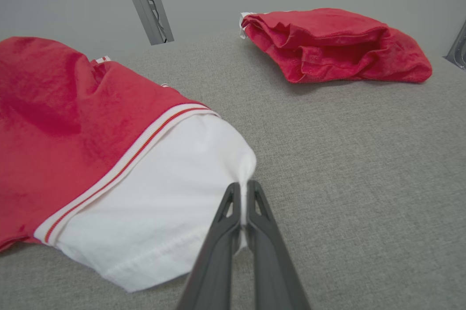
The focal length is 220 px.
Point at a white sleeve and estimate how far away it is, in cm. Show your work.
Position in the image: (166, 200)
Endpoints: (98, 273), (245, 141)
Size in the image = sqrt((245 - 98)^2 + (273 - 141)^2) = 198 px
True size ≈ 11.0 cm
Distance from the camera = focal length * true size / size in the image = 220 * 11.0 / 198 = 12.2 cm
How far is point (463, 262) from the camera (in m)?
0.12
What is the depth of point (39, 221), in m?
0.14
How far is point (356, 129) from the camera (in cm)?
17.3
